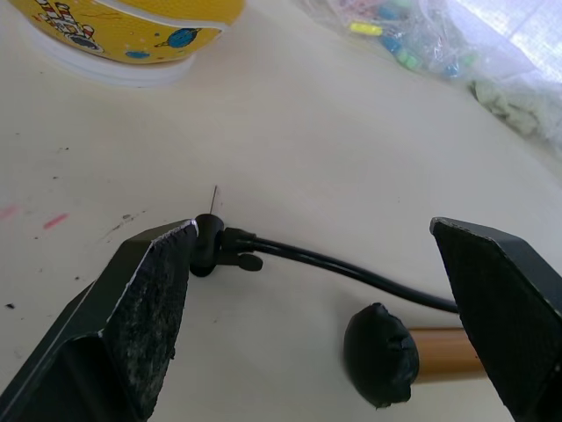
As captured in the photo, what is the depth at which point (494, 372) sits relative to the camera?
0.073 metres

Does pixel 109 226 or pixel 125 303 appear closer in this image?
pixel 125 303

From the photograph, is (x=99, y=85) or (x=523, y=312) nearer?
(x=523, y=312)

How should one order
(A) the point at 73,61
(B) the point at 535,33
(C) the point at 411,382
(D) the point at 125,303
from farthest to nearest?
1. (B) the point at 535,33
2. (A) the point at 73,61
3. (C) the point at 411,382
4. (D) the point at 125,303

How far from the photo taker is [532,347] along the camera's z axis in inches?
2.46

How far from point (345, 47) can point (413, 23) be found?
12.6cm

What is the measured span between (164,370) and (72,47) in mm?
212

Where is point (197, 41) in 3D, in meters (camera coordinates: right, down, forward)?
(-0.053, -0.104, 0.215)

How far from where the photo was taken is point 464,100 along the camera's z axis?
0.504 m

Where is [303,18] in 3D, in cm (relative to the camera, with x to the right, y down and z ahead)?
(2.9, -24.0, 43.5)

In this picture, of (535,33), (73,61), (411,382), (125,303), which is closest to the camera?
(125,303)

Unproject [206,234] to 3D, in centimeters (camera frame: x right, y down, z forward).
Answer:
(-3.6, 1.3, 16.8)

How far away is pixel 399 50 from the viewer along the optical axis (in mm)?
467

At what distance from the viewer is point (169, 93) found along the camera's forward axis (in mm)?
246

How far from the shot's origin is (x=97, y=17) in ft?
0.583

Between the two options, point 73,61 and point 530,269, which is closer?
point 530,269

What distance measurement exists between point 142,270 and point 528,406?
0.078 m

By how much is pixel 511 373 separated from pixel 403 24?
0.515 m

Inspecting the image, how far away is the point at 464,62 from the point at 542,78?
0.116 metres

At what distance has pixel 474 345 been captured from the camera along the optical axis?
0.080 metres

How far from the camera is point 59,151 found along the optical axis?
0.184m

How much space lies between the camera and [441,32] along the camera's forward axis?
1.600ft

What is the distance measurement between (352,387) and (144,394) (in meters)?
0.132
